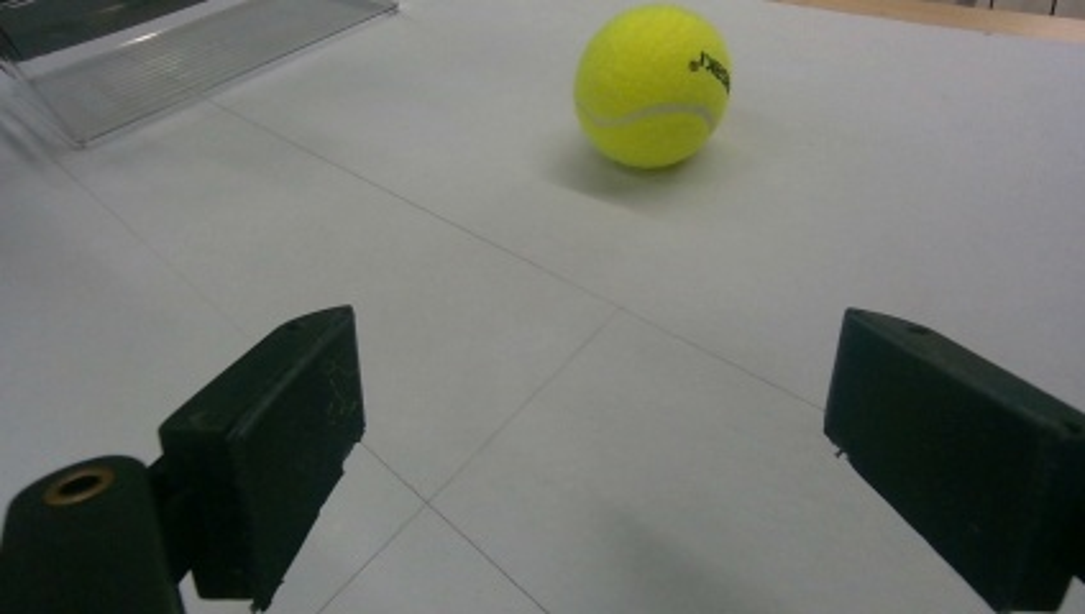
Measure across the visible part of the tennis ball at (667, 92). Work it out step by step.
Actual span ≈ 6.2 cm
Edge pixels: (584, 51), (720, 119)
Span in the image = √((720 − 584)² + (119 − 51)²) = 152 px
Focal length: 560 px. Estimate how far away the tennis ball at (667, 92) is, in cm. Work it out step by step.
Depth = focal length × actual span / span in the image = 560 × 6.2 / 152 = 22.8 cm
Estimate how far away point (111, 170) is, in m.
0.309
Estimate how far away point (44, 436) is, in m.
0.186
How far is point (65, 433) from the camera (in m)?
0.186
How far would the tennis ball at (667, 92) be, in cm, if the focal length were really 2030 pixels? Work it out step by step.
Depth = focal length × actual span / span in the image = 2030 × 6.2 / 152 = 82.8 cm
